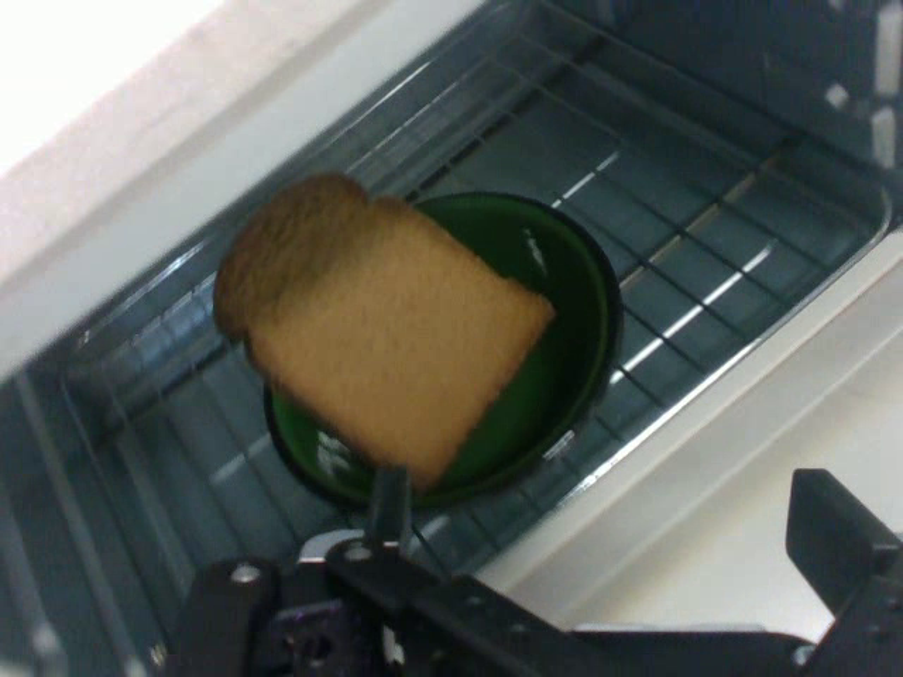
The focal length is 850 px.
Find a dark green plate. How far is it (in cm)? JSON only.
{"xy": [531, 243], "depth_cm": 38.5}
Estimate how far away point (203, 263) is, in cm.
55.1
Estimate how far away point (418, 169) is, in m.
0.541
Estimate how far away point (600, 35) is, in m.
0.530
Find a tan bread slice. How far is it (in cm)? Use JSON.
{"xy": [361, 309], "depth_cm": 37.6}
